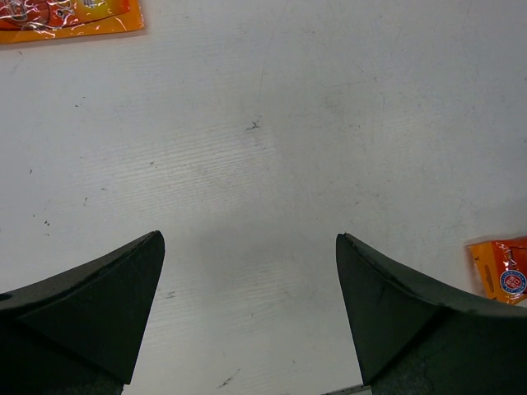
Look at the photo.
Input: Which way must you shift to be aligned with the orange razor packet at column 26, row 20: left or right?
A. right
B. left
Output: B
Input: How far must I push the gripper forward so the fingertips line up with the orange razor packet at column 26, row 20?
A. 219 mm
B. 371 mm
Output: A
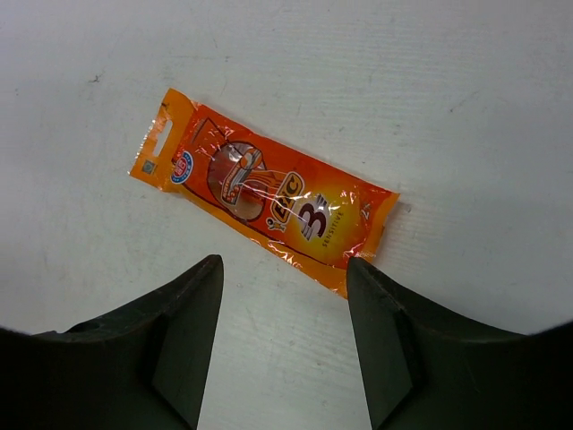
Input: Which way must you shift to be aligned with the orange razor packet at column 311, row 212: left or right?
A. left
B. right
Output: B
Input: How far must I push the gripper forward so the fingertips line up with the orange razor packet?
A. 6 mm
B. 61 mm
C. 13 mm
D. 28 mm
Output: B
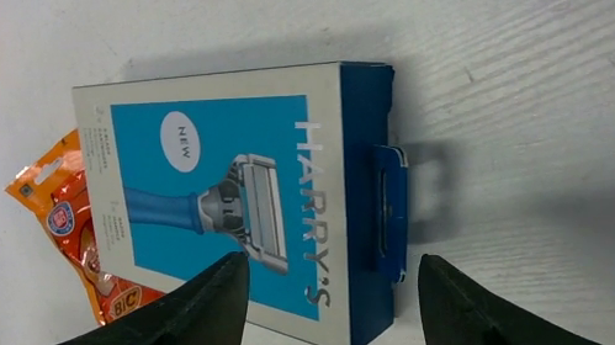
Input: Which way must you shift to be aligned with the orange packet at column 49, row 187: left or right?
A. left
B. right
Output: A
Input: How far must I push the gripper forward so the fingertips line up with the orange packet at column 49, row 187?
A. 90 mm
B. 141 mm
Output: B
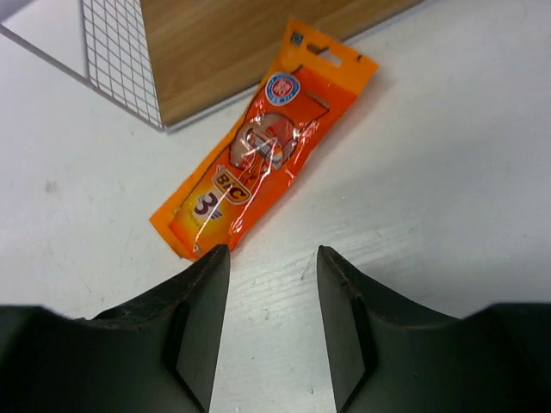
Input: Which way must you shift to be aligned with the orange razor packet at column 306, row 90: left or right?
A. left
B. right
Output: B
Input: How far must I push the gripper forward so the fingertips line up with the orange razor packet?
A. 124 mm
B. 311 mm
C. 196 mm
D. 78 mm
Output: A
